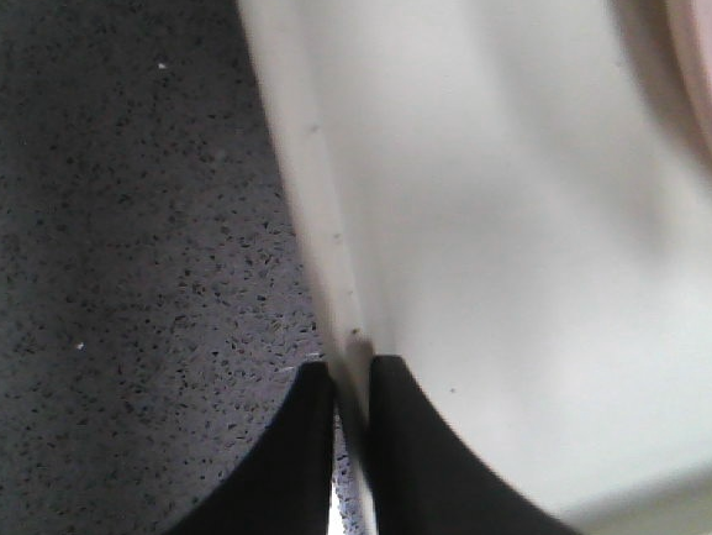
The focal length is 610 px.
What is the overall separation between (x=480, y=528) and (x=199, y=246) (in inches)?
7.06

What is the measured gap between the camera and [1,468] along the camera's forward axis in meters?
0.22

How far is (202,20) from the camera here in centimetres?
22.2

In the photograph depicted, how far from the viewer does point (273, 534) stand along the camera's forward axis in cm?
6.4

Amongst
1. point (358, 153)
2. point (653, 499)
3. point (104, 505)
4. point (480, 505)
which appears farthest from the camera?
point (104, 505)

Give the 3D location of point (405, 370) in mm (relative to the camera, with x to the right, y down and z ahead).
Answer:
(9, 18, 111)

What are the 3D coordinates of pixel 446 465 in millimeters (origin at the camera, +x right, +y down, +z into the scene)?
(12, 26, 81)

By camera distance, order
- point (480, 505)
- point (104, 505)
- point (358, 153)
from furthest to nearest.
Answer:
1. point (104, 505)
2. point (358, 153)
3. point (480, 505)

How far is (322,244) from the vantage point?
149 millimetres

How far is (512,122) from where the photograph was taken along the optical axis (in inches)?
5.59

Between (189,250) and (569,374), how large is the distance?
0.14 metres

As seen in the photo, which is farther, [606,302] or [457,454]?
[606,302]

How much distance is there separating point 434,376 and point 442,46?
0.250 ft

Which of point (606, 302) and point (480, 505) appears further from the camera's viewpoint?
point (606, 302)

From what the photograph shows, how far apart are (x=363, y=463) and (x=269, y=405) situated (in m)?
0.13

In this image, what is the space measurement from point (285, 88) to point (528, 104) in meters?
0.06

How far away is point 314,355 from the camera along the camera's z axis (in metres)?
0.24

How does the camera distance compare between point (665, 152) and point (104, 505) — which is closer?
point (665, 152)

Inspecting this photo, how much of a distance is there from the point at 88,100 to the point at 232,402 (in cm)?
12.3

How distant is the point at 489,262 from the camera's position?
0.14 m

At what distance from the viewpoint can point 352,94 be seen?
0.14 meters

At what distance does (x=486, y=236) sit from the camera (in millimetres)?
144

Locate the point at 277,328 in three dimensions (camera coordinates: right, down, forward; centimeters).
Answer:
(-3.0, 2.3, 23.4)
